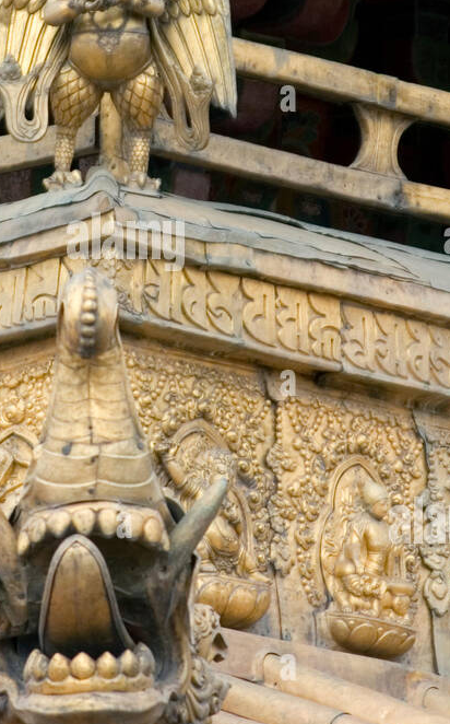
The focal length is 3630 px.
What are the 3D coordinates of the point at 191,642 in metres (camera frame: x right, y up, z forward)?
(-0.09, -0.79, 10.26)

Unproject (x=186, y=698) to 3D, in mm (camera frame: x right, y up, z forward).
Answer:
(-108, -936, 10153)

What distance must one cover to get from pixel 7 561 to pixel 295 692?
1.92 meters

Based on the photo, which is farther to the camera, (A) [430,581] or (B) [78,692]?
(A) [430,581]

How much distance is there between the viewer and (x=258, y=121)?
14.0m

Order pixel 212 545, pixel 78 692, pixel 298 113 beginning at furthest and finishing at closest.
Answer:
pixel 298 113
pixel 212 545
pixel 78 692

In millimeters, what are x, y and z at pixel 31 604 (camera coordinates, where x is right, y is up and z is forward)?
(-538, -671, 10082)

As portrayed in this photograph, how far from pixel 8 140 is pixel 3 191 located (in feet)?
1.39

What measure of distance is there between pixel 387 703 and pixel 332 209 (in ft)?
10.9

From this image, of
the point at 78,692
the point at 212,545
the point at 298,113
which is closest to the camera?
the point at 78,692

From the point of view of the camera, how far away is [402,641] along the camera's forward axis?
501 inches

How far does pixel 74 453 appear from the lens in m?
10.0

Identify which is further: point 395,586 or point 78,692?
point 395,586

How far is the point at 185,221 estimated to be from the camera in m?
12.4

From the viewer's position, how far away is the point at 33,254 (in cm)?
1229

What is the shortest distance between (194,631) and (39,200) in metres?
2.59

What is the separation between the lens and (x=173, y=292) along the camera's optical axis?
1227 cm

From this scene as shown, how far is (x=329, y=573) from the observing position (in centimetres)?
1269

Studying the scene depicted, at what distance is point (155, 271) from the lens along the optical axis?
12.2 m

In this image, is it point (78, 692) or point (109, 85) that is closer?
point (78, 692)

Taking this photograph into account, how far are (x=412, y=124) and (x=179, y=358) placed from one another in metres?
2.31

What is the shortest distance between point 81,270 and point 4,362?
223cm

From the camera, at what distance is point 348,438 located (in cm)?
1290
